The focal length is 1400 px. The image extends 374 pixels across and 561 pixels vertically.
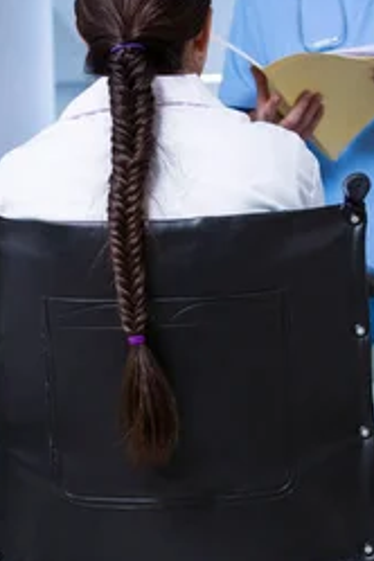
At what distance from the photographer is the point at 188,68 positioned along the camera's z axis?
159 cm

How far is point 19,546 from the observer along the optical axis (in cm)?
144

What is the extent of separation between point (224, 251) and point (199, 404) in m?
0.16

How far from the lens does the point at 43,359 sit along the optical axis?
1418mm

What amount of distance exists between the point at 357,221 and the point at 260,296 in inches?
4.9

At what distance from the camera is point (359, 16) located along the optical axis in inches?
88.4

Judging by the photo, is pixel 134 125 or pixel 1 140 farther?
pixel 1 140

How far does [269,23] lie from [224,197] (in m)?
0.92

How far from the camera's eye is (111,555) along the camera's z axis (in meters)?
1.42

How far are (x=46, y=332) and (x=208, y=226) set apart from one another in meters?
0.20

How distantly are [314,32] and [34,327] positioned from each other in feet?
3.32

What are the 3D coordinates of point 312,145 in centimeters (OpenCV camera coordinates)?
(19, -21, 220)

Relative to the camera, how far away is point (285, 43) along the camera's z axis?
90.0 inches

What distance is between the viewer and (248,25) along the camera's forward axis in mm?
2337

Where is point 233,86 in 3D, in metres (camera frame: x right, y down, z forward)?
(0.08, -0.32, 2.33)

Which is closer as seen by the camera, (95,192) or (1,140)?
(95,192)

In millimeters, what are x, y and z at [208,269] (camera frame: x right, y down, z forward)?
(21, -11, 1376)

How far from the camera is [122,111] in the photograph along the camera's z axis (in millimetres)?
1428

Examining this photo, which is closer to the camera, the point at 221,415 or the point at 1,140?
the point at 221,415

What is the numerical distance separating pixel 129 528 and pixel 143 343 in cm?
20

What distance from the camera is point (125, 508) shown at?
4.63ft
